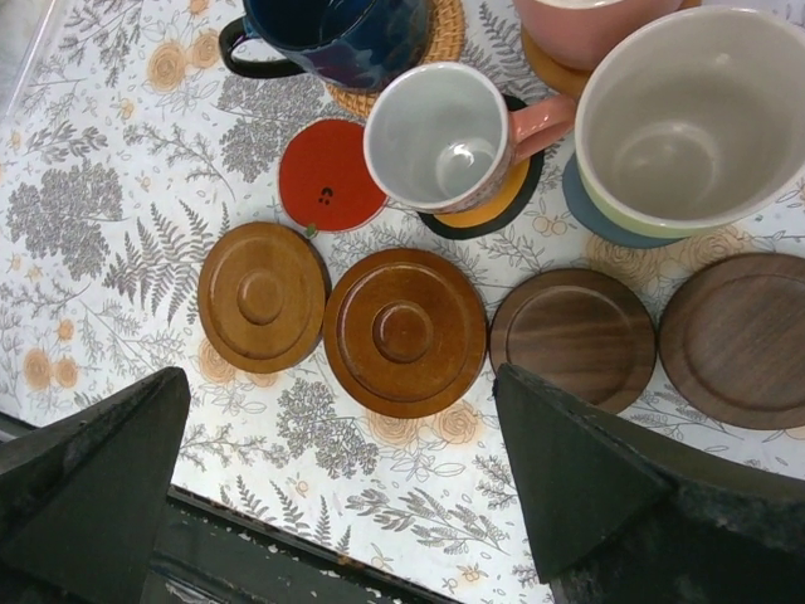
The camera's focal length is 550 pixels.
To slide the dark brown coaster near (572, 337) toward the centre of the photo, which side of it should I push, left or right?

right

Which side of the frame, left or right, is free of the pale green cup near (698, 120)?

left

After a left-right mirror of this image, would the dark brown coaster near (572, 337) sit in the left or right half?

left

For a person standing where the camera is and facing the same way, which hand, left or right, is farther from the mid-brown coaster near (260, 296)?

right

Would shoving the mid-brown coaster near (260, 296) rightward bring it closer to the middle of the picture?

yes

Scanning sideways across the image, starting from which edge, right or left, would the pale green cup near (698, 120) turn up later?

left

